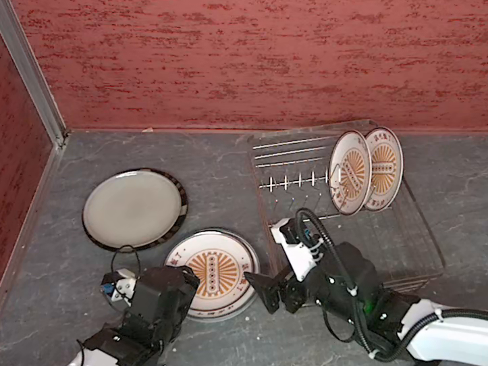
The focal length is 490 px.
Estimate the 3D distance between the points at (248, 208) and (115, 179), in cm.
31.3
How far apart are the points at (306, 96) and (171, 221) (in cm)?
44.6
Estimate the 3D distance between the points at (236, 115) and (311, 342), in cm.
60.6
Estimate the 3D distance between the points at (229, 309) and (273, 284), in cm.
20.2
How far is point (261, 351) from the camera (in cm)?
89.0
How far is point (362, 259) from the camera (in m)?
0.66
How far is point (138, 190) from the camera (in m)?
1.09
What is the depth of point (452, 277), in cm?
98.9
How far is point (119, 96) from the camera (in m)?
1.20
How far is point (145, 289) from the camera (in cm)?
66.6
